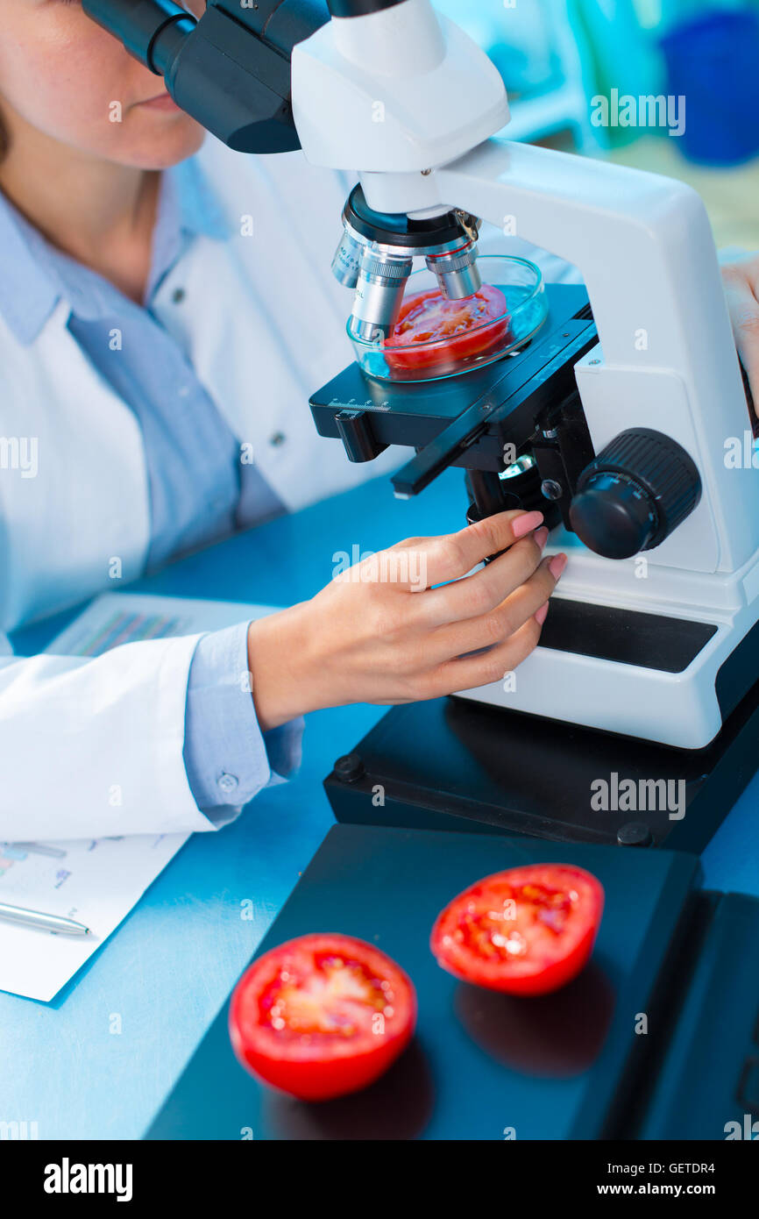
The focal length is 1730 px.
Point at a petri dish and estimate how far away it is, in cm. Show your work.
Location: (452, 331)
Endpoints: (359, 365), (542, 287)
Size in pixels = sqrt((542 - 359)**2 + (365 - 287)**2) = 199 px
Actual size ~ 9.5 cm
Distance = focal length * actual size / size in pixels = 1730 * 9.5 / 199 = 82.6 cm
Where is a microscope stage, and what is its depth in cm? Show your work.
Location: (464, 391)
Endpoints: (323, 435), (596, 340)
Size in pixels = sqrt((596 - 323)**2 + (435 - 340)**2) = 289 px
Actual size ~ 13.4 cm
Distance = focal length * actual size / size in pixels = 1730 * 13.4 / 289 = 80.2 cm
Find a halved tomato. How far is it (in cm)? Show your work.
Location: (322, 1015)
Endpoints: (230, 1034), (414, 997)
Size in pixels = sqrt((414 - 230)**2 + (1034 - 997)**2) = 188 px
Actual size ~ 7.5 cm
Distance = focal length * actual size / size in pixels = 1730 * 7.5 / 188 = 69.0 cm
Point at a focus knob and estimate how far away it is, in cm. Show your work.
Location: (634, 494)
Endpoints: (585, 544), (681, 445)
Size in pixels = sqrt((681 - 585)**2 + (544 - 445)**2) = 138 px
Actual size ~ 6.0 cm
Distance = focal length * actual size / size in pixels = 1730 * 6.0 / 138 = 75.2 cm
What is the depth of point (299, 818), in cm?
89.2
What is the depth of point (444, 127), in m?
0.73
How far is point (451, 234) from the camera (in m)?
0.77
